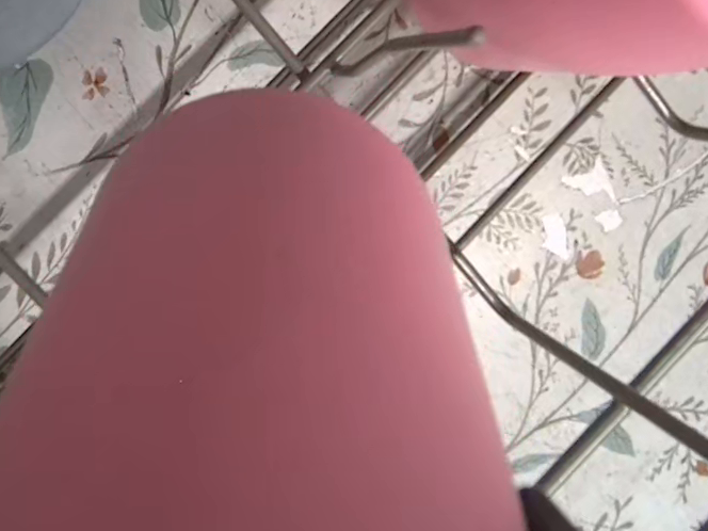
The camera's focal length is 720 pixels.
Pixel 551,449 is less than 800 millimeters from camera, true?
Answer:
Yes
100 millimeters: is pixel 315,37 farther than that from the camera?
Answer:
Yes
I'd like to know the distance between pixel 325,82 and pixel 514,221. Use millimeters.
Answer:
93
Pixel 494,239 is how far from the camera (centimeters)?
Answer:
30.0
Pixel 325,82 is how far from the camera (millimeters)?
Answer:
265
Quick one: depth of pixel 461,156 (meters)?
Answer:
0.288
